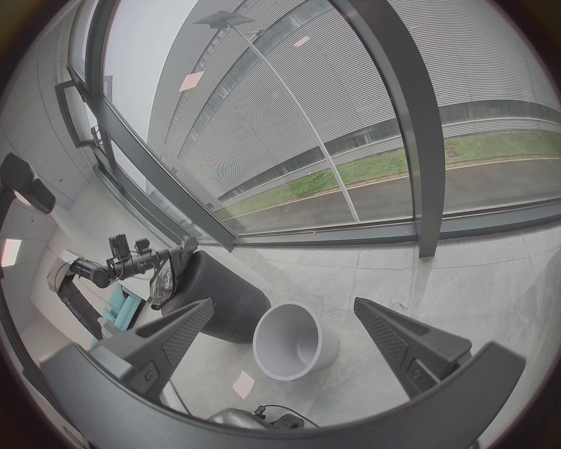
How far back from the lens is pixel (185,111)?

54.1 cm

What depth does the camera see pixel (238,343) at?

67.2 cm

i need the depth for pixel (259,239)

114.9 cm

